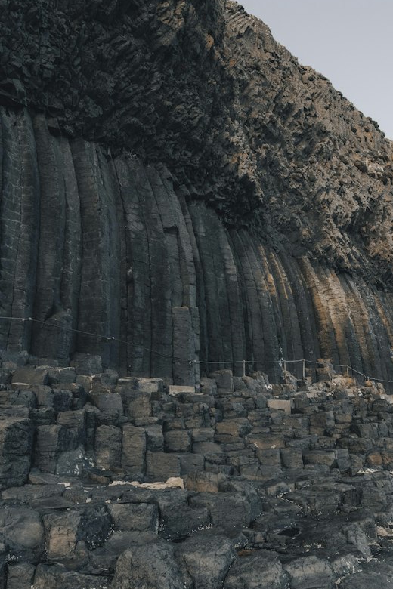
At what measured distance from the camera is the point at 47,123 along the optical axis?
18169mm

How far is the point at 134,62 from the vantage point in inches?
766

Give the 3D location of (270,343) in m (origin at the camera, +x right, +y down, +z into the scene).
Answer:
(3.12, 1.97, 24.66)

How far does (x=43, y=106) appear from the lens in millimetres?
17942

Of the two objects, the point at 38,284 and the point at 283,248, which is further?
the point at 283,248

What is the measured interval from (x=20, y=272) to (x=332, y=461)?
29.4 feet

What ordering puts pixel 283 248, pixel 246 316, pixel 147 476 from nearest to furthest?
pixel 147 476 < pixel 246 316 < pixel 283 248

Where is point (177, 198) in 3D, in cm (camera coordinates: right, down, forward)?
(-75, -392, 2286)

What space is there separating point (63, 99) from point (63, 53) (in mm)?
1482

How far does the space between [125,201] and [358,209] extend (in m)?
18.4

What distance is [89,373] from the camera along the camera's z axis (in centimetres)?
1394

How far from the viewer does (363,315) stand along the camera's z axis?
1273 inches

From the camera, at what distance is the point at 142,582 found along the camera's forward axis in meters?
4.56

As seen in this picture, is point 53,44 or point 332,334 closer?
point 53,44

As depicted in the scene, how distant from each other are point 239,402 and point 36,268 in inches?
263

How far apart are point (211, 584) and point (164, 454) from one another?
422 centimetres

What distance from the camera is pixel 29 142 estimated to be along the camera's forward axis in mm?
16763

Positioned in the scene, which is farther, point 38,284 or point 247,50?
point 247,50

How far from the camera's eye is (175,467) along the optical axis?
8860 millimetres

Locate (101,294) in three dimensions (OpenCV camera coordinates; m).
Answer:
(-2.85, -0.04, 17.30)

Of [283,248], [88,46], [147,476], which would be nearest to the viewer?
[147,476]

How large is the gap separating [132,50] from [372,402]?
47.6 feet

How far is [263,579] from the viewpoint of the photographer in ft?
15.7
